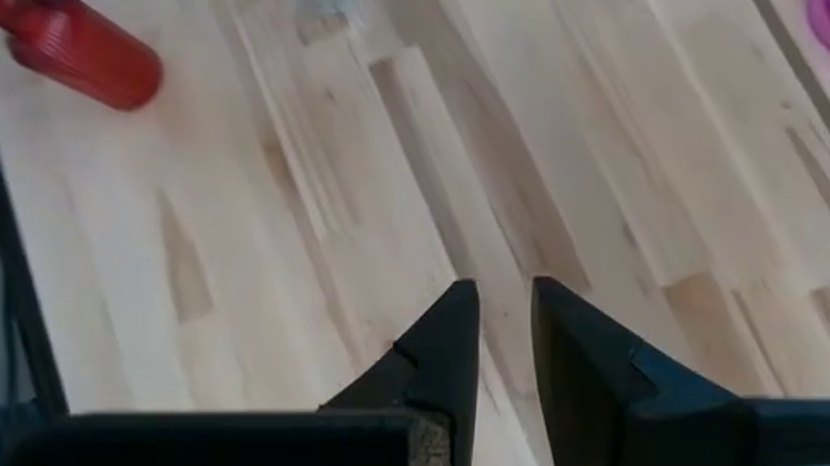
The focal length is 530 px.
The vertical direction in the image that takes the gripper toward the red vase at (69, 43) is up.
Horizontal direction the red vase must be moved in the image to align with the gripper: right.
